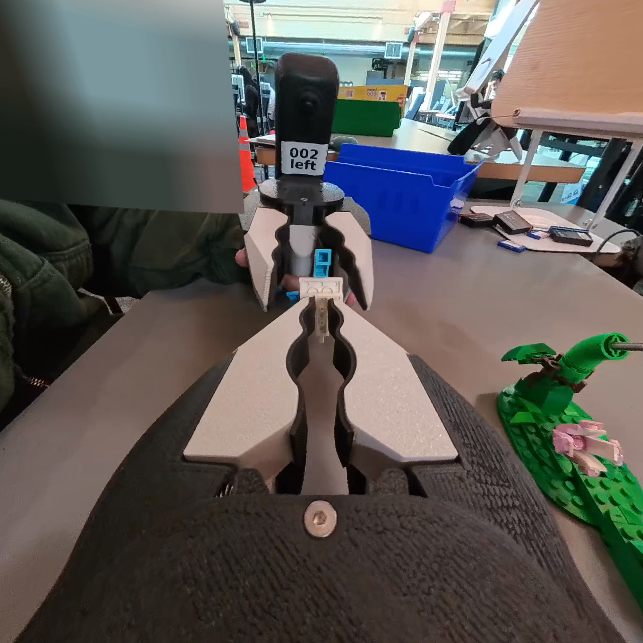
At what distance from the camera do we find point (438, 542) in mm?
46

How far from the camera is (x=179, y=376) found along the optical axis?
220 mm

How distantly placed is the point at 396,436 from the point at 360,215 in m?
0.198

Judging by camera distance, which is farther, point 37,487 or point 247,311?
point 247,311

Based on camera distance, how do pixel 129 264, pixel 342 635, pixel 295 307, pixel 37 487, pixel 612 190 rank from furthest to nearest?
1. pixel 612 190
2. pixel 129 264
3. pixel 37 487
4. pixel 295 307
5. pixel 342 635

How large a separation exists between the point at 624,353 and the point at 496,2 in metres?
7.526

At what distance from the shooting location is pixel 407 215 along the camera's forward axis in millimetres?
398

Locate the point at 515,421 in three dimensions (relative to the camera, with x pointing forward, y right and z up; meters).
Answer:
(0.187, 0.131, -0.068)

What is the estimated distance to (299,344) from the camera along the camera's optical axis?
0.102 metres

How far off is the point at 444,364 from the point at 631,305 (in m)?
0.272

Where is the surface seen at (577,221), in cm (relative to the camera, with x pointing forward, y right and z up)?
(55.6, 50.9, 19.8)

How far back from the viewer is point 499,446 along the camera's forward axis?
0.066 meters

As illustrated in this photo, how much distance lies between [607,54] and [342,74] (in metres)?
6.001

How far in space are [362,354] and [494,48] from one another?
1139 mm

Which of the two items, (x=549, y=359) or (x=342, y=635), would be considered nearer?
(x=342, y=635)

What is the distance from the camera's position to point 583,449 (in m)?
0.153

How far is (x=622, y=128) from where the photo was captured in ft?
1.218

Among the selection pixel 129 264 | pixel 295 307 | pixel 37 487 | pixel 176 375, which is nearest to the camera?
pixel 295 307

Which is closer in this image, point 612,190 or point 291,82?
point 291,82

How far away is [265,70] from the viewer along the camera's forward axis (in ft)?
16.334

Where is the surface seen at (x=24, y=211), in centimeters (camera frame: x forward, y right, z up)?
(21.7, -22.8, 8.5)

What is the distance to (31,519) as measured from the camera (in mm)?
143

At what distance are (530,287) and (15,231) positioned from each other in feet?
1.666
